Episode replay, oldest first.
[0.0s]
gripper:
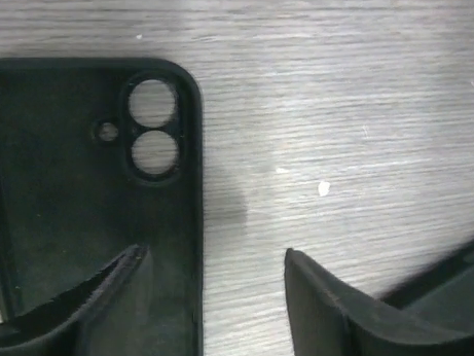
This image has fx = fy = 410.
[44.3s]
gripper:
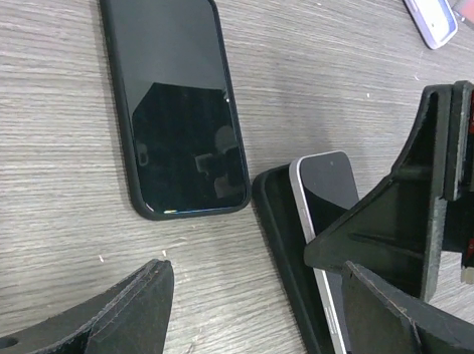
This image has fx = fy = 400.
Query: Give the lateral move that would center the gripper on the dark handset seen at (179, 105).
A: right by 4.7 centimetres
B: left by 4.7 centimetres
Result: B
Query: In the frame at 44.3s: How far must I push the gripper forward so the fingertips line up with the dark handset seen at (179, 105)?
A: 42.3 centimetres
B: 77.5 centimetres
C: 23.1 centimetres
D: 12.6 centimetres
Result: D
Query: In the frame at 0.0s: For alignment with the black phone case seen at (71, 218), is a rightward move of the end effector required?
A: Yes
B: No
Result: B
